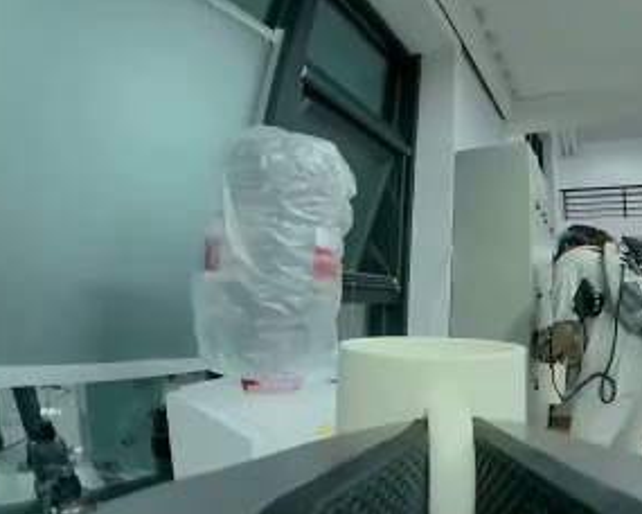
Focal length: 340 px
Q1. Depth check: is the dispenser seen at (x=239, y=427) in front of the handle seen at (x=447, y=492) from the camera's point of view? True or false?
A1. False

Q2. Range to pixel (x=503, y=264)? No need to be exact.
A2. 1.5 m, roughly.

Q3. Measure the dispenser seen at (x=239, y=427) to the handle seen at (x=447, y=492), straight line. No need to be exact.
A3. I get 0.5 m.

Q4. camera to pixel (x=616, y=397) longer than camera to pixel (x=447, y=46)? True or false?
A4. False

Q5. How far from the camera would you say pixel (x=451, y=52) is? No need to be exact.
A5. It's roughly 1.9 m from the lens.

Q6. 0.8 m — is pixel (x=413, y=91) closer than that to the camera? True or false?
A6. False

